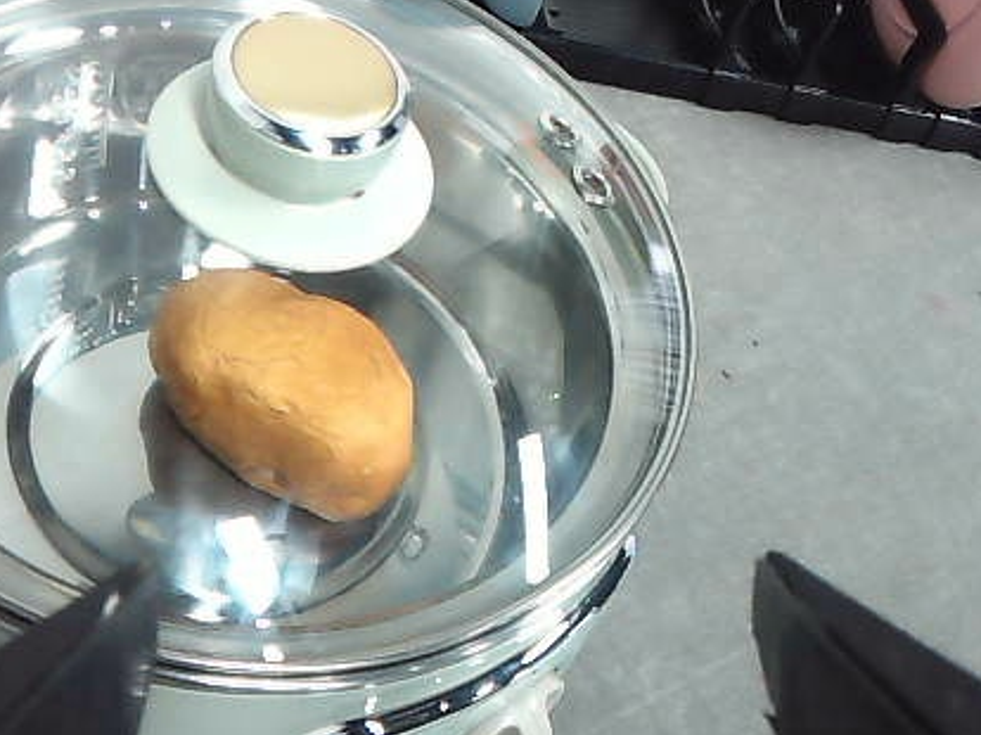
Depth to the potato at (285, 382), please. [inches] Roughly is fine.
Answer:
12 in.
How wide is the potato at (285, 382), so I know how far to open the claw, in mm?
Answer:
60 mm.
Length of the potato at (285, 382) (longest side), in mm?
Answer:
89 mm.
